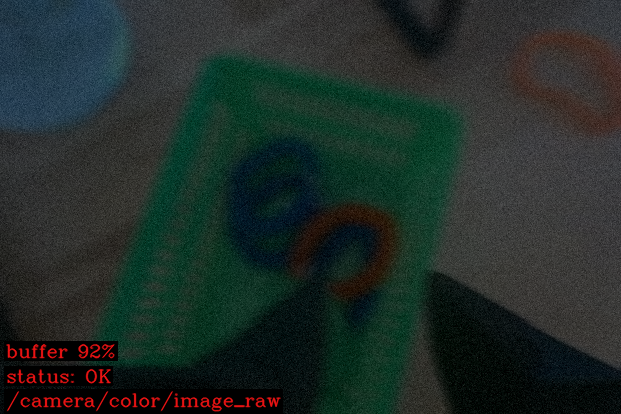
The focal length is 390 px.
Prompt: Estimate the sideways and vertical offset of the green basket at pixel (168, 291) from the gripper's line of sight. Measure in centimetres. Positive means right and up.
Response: (-8.7, -3.4)

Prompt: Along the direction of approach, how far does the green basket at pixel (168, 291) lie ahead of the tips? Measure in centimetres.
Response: 5.8

